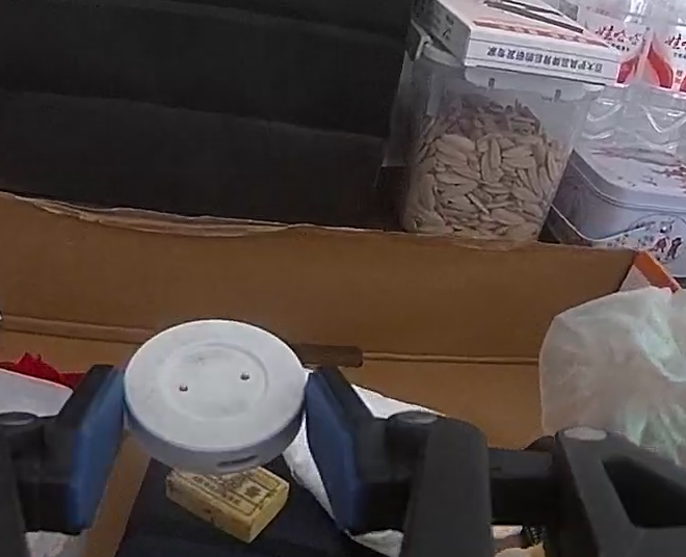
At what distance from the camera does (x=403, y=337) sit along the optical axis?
37.1 cm

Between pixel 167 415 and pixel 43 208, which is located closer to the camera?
pixel 167 415

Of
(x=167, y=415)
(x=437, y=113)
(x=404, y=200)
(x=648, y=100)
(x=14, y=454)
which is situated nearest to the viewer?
(x=14, y=454)

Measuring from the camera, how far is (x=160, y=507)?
230mm

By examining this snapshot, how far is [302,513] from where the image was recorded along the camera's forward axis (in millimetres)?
234

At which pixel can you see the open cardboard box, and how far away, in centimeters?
[306,270], 34.0 centimeters

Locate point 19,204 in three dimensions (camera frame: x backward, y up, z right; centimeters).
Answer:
(-30.0, 2.9, -13.3)

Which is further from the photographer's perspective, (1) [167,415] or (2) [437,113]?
(2) [437,113]

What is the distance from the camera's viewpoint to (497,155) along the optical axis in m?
0.465

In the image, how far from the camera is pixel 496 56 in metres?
0.389

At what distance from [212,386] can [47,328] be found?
0.736 feet

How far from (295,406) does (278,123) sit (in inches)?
13.01

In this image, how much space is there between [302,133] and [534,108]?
0.468ft

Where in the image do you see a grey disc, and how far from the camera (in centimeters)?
(217, 397), 13.7 centimeters

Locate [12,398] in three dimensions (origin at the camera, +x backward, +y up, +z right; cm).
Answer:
(-19.0, -3.3, -8.5)

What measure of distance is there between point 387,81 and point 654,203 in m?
0.196

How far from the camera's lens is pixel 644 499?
91 millimetres

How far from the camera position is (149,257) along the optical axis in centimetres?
32.4

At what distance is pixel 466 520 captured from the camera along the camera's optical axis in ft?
0.262
